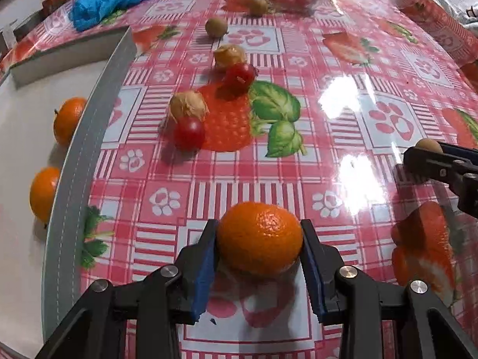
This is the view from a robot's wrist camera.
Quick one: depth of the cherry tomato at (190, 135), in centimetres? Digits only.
14.4
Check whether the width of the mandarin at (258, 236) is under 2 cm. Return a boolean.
False
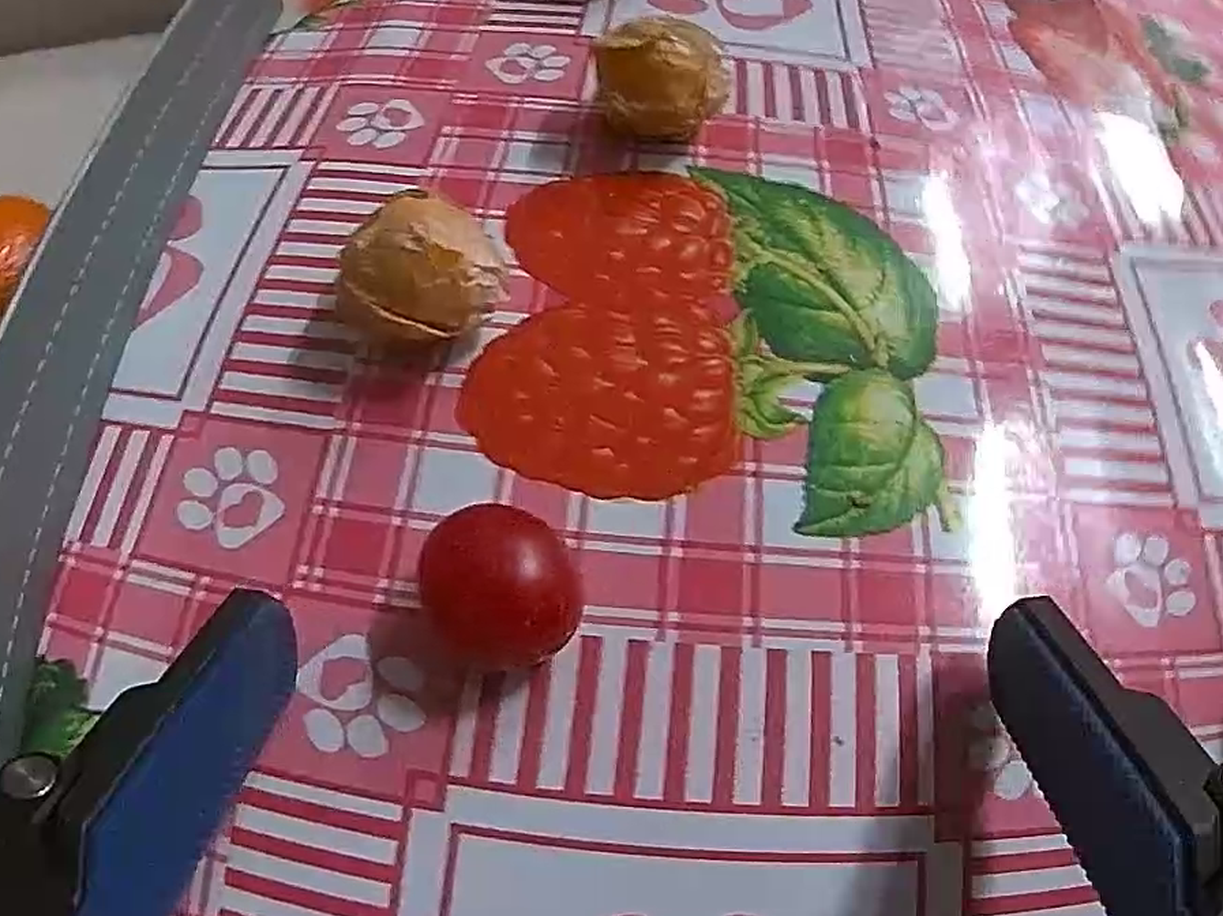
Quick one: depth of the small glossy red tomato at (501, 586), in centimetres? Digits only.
10.1
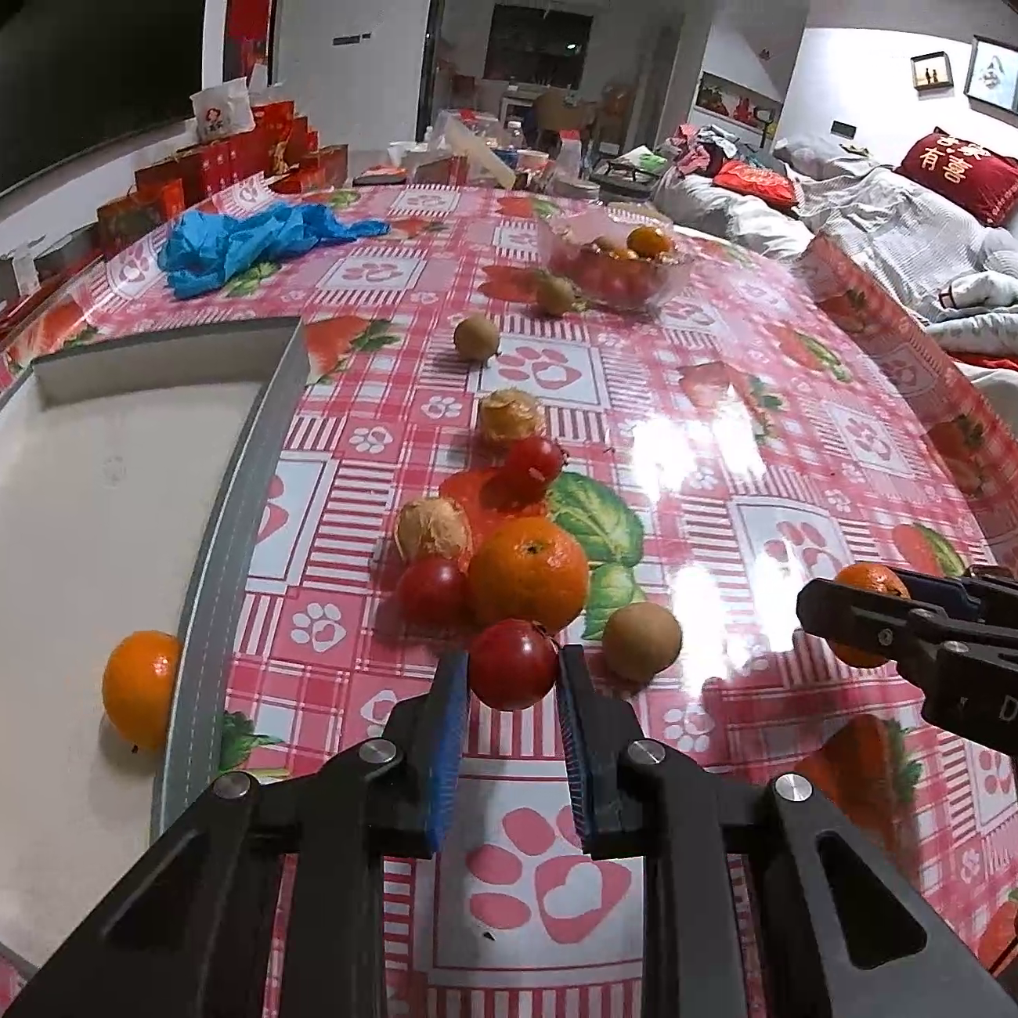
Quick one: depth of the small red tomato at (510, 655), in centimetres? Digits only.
11.5
